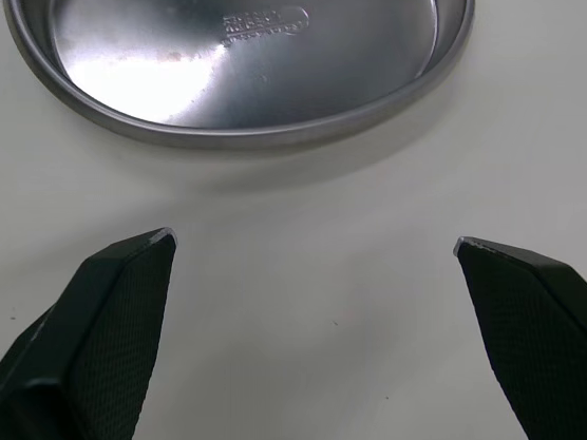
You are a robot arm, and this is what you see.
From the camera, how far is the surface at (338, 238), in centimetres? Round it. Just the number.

14

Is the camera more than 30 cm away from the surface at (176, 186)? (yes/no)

No.

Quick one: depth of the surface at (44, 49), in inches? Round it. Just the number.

6

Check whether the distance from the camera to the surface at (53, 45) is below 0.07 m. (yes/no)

No.

